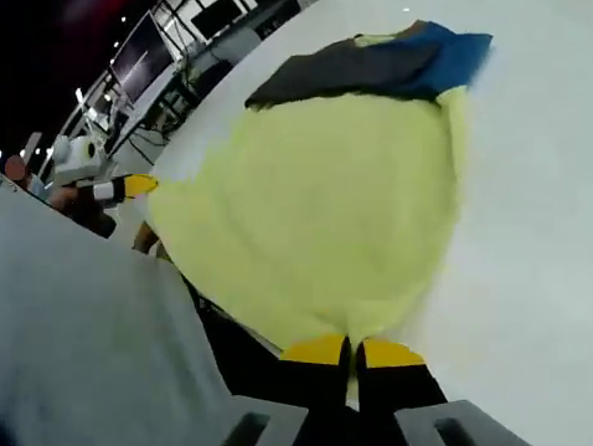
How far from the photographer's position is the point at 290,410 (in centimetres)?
5.8

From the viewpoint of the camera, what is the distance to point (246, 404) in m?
0.059

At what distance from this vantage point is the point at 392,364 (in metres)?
0.078

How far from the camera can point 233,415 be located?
53mm

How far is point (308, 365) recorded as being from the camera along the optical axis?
0.274 ft

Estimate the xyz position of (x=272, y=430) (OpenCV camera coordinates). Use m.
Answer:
(-0.008, 0.050, 0.050)

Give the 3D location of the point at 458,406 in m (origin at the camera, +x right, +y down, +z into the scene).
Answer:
(0.040, 0.050, 0.047)

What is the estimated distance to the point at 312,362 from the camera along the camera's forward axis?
8.6 cm

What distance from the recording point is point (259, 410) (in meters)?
0.057

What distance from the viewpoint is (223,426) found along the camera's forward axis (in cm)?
5.0

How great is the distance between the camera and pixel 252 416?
5.4cm
